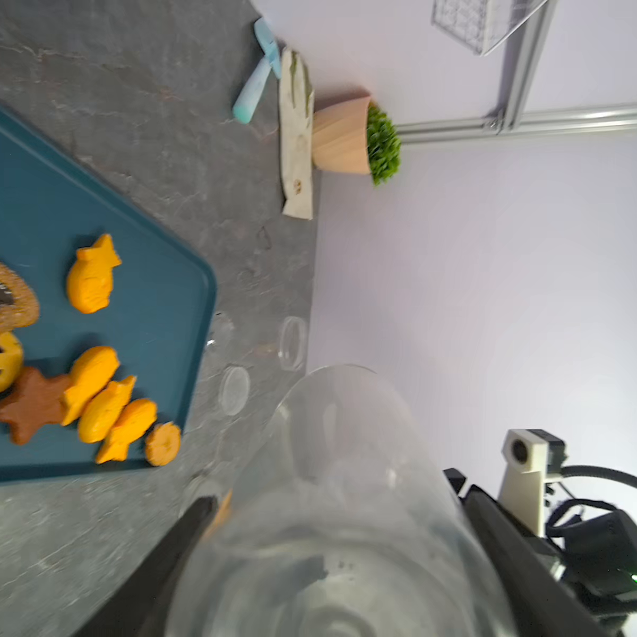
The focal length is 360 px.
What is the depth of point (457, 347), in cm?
76.7
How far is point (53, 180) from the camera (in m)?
0.266
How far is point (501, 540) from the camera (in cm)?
7.5
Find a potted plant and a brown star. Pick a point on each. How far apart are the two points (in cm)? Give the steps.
Potted plant: pixel (356, 142), depth ~ 66.7 cm
Brown star: pixel (31, 407), depth ~ 24.6 cm
Difference across the image ~ 44.1 cm
Depth difference = 66.7 - 24.6 = 42.1 cm
Total distance = sqrt(difference across the image**2 + depth difference**2) = sqrt(44.1**2 + 42.1**2) = 61.0 cm
